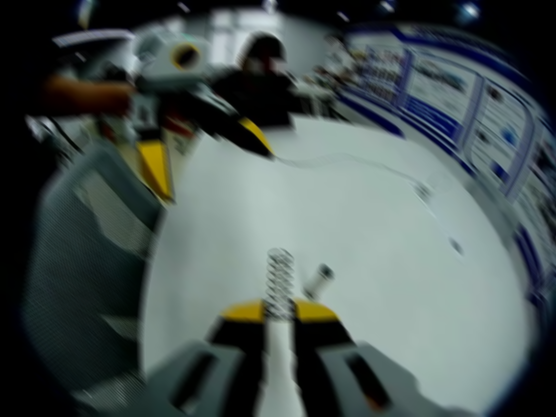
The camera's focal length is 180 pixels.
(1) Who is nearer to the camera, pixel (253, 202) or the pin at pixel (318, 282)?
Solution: pin at pixel (318, 282)
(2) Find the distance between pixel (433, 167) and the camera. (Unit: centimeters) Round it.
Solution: 61
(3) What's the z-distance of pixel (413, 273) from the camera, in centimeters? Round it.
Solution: 23
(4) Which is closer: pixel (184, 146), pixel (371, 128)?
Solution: pixel (184, 146)
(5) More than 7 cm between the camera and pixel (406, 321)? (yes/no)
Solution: yes
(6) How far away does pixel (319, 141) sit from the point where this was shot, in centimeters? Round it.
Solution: 51
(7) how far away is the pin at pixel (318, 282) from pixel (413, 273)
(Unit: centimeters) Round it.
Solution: 19
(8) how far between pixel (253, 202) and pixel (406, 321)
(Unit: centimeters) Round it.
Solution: 29
